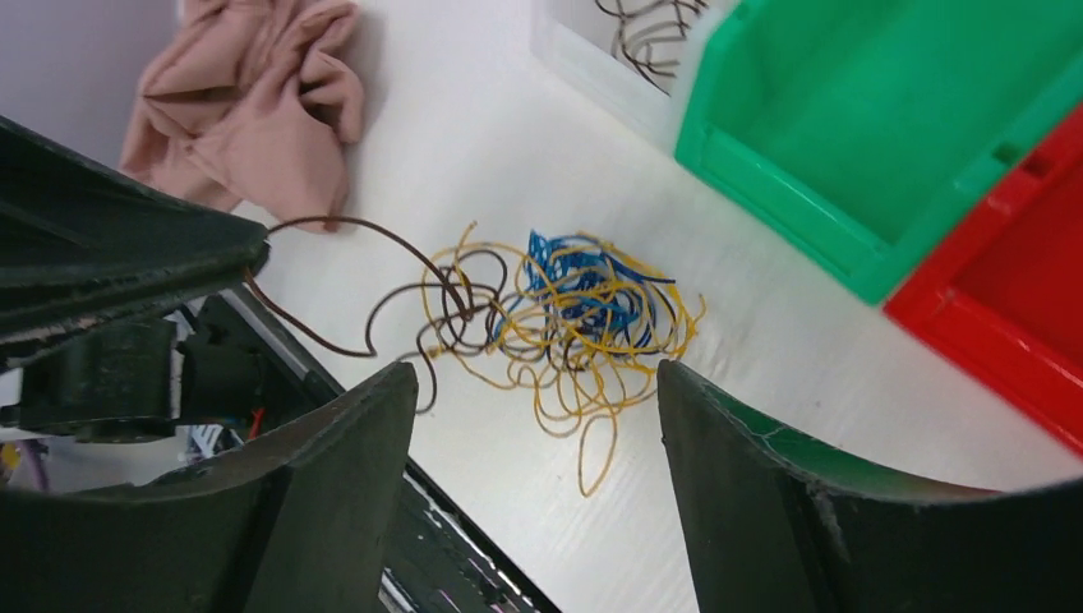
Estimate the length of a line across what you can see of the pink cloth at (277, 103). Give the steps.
Real size ≈ 18.1 cm
Edges: (140, 81), (361, 117)
Size in the image = √((361 − 140)² + (117 − 81)²) = 224 px
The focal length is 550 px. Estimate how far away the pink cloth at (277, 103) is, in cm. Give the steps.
Depth = focal length × real size / size in the image = 550 × 18.1 / 224 = 44.4 cm
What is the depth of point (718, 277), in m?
0.295
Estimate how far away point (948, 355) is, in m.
0.215
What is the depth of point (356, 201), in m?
0.436
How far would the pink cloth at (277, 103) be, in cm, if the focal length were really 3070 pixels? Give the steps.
Depth = focal length × real size / size in the image = 3070 × 18.1 / 224 = 248.1 cm
